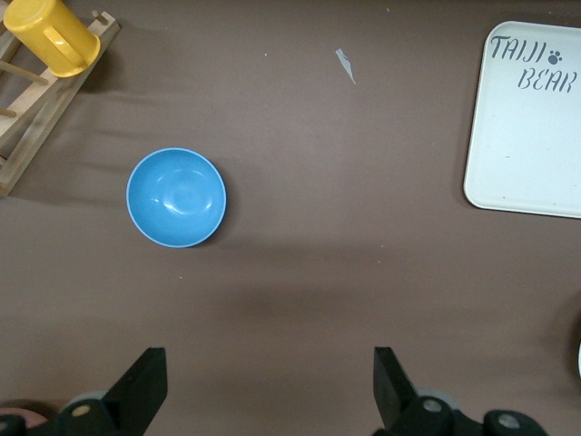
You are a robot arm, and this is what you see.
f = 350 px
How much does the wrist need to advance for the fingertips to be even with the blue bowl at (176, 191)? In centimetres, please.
35.1 cm
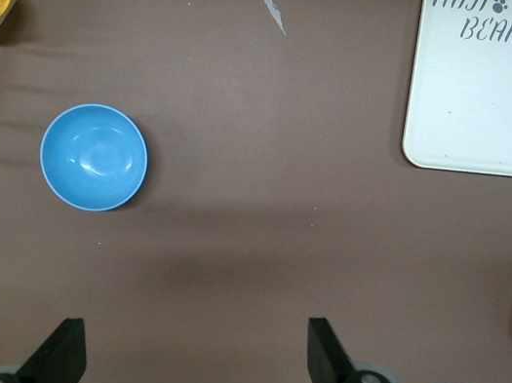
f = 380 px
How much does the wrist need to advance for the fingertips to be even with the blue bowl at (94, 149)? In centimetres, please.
35.1 cm
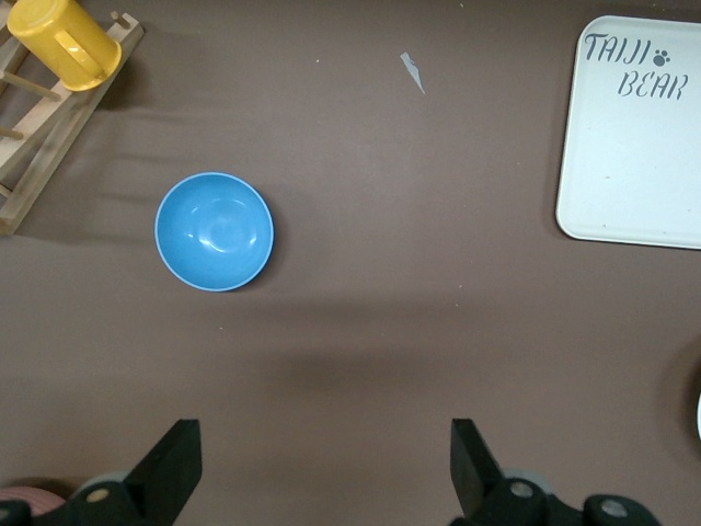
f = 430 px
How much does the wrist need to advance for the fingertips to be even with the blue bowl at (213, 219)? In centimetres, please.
35.8 cm
